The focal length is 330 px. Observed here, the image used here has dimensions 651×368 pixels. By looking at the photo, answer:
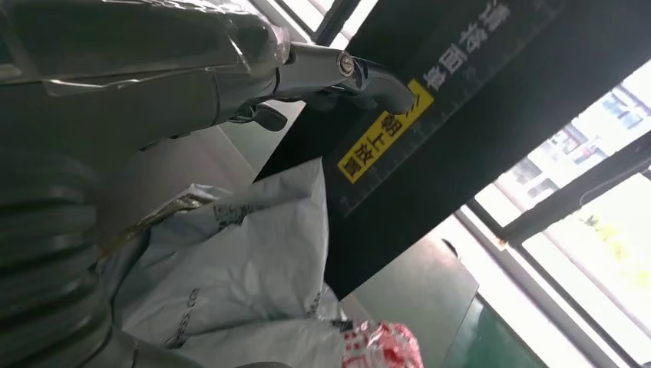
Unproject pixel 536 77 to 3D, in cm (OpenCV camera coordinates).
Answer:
(13.1, -6.7, 20.4)

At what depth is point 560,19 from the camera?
19.2 cm

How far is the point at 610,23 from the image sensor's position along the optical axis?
0.597 feet

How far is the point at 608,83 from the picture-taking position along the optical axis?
188 millimetres

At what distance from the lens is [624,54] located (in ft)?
0.60

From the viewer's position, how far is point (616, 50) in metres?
0.18

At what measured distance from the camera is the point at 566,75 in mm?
196

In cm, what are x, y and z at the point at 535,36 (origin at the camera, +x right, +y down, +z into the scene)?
(12.8, -9.1, 20.0)

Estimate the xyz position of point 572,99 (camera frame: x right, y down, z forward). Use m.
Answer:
(0.148, -0.053, 0.198)

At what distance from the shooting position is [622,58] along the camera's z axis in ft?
0.60

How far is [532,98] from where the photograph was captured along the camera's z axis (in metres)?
0.21

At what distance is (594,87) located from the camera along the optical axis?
0.628 feet
